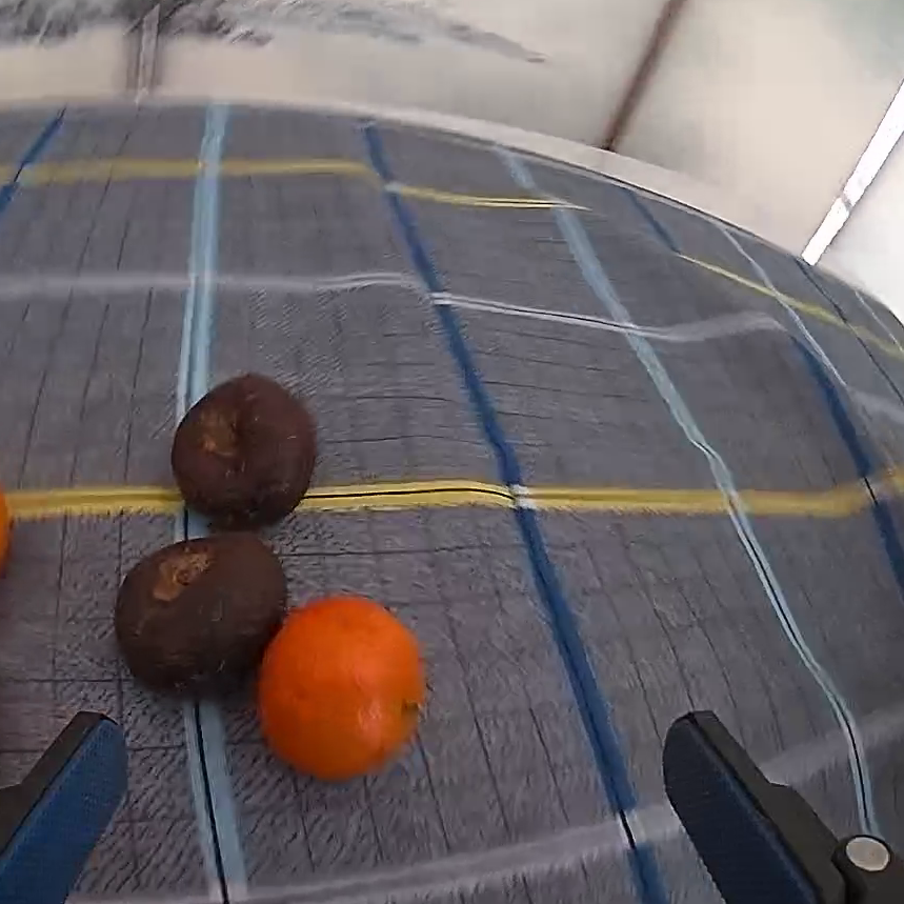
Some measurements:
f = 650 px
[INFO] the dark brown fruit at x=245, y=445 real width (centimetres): 4.1
